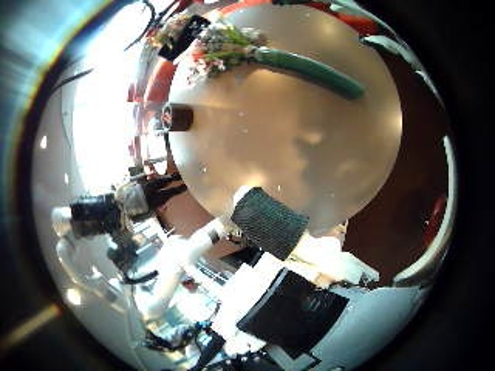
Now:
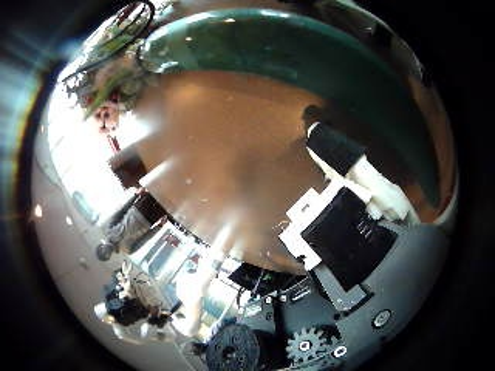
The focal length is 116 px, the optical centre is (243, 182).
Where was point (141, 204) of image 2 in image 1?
[146, 186]
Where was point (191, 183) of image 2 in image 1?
[241, 119]
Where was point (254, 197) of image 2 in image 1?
[282, 116]
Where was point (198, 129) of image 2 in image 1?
[263, 86]
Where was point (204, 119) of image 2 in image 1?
[268, 82]
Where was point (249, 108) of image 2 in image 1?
[286, 80]
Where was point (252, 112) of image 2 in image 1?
[287, 80]
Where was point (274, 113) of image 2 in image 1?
[293, 81]
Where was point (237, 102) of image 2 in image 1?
[282, 78]
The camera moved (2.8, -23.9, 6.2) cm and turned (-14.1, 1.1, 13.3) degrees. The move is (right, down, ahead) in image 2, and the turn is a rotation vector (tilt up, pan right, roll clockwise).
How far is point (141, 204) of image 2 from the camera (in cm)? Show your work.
Match in image 1: (146, 186)
Lens distortion: too large to triangulate
Estimated depth ~ 111.1 cm
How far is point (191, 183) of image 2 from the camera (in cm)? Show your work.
Match in image 1: (241, 119)
Lens distortion: too large to triangulate
Estimated depth ~ 18.8 cm
